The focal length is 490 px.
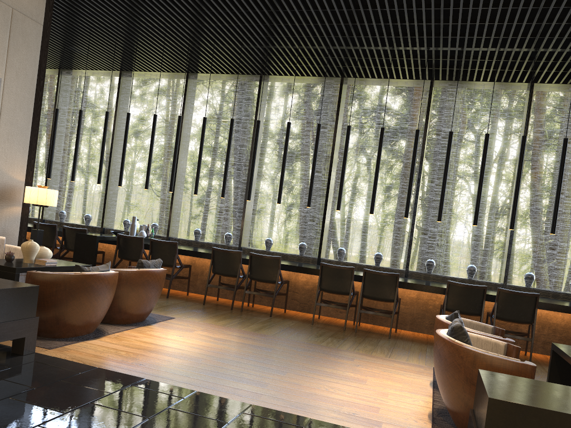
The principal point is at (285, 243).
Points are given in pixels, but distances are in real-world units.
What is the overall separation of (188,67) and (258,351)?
6.26m

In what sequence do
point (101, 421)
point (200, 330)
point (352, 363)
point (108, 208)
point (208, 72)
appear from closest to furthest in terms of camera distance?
point (101, 421) < point (352, 363) < point (200, 330) < point (208, 72) < point (108, 208)

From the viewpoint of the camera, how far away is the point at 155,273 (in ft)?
16.8

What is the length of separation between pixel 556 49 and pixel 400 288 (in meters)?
3.70

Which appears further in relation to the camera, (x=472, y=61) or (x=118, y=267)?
(x=118, y=267)

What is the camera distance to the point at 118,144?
10013 mm

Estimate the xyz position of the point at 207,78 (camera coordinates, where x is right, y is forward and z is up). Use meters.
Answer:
(-1.47, 9.34, 3.12)

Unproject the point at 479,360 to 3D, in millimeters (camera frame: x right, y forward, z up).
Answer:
(1197, 3040, -721)

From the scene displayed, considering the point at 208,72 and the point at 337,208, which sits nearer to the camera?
the point at 337,208

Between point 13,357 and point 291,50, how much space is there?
6.00 meters

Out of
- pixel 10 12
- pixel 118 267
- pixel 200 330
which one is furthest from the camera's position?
pixel 118 267

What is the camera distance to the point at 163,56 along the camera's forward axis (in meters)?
8.73

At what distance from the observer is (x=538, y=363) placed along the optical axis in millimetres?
5819

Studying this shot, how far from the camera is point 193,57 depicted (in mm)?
8534

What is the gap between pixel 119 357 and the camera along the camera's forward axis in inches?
154

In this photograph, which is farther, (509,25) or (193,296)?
(193,296)

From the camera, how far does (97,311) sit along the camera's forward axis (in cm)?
437

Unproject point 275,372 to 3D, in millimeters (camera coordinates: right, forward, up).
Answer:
(-80, 4061, -1065)

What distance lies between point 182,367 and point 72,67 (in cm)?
845

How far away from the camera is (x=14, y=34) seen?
233 inches

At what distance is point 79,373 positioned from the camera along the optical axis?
134 inches

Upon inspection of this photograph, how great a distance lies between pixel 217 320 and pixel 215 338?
95cm

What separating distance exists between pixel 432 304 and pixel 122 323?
4.13 meters
